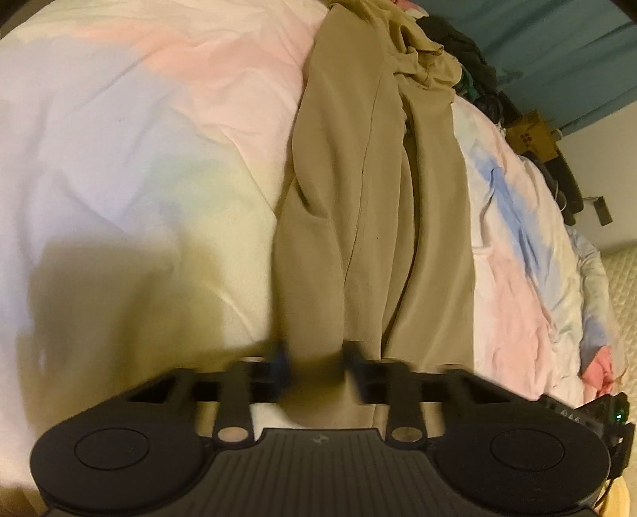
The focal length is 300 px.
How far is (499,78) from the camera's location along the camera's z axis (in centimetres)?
115.2

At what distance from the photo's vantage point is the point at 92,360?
0.103 m

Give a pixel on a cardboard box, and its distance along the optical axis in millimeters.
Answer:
(530,135), 1236 millimeters

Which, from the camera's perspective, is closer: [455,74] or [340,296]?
[340,296]

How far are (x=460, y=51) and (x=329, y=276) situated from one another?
1.219m

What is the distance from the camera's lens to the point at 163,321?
12.8 cm

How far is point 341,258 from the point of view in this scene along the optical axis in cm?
17.4

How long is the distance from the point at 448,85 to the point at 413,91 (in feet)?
0.476

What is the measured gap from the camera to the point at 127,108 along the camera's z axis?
5.26 inches

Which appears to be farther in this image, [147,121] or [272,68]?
[272,68]

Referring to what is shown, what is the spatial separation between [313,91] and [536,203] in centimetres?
65.3

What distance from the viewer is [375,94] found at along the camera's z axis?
24.6cm

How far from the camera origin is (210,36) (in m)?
0.186

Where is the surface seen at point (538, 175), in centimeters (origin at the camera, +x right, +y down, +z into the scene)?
(63.2, -29.5, 65.6)

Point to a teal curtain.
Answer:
(557, 52)

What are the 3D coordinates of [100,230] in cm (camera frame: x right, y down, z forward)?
(-10.9, -2.3, 11.7)

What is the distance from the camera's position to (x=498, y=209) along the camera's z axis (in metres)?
0.430

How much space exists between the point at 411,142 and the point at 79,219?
27.7 centimetres

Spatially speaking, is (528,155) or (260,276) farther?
(528,155)
